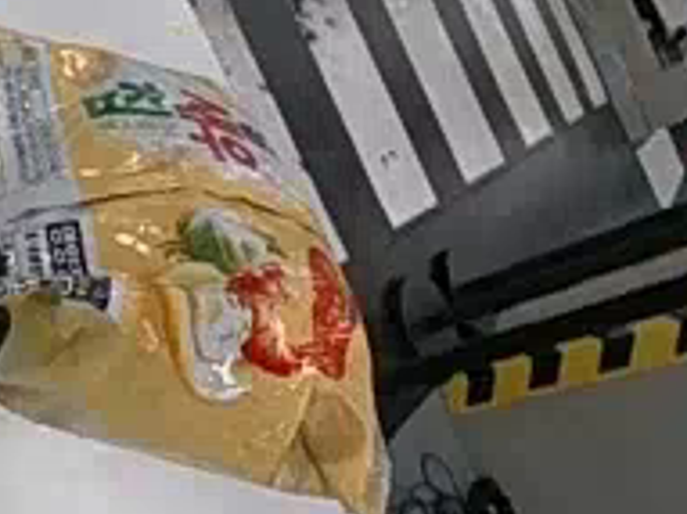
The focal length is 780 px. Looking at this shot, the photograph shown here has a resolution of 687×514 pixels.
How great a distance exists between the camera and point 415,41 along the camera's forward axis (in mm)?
3145

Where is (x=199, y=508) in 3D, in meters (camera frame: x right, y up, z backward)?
(-0.077, -0.135, -0.406)

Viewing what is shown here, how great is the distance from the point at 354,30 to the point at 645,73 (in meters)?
4.631

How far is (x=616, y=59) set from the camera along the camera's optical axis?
20.782 feet

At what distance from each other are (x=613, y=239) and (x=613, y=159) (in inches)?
144.53

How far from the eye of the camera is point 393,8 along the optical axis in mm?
3093

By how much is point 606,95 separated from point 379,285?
4.311m

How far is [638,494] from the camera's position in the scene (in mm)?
2136

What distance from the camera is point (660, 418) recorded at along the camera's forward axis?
2.074m

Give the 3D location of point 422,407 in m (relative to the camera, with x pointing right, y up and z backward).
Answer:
(0.213, -0.423, -2.208)

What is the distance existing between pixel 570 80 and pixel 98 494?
5.173 meters

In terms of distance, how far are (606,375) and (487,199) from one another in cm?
125.2

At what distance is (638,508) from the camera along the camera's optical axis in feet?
7.031

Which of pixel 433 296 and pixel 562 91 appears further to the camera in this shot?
pixel 562 91

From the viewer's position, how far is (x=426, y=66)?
3153 millimetres

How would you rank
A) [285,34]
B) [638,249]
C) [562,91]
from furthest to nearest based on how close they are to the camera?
1. [562,91]
2. [285,34]
3. [638,249]

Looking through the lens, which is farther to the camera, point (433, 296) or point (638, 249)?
point (433, 296)

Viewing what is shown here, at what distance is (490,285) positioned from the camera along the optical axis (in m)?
2.180

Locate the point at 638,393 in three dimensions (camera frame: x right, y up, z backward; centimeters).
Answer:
(74.5, -35.3, -208.7)

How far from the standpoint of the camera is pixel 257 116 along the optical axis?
2007 millimetres

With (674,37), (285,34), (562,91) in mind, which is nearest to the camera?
(285,34)

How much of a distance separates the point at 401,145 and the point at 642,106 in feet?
13.570

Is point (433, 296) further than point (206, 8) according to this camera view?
Yes
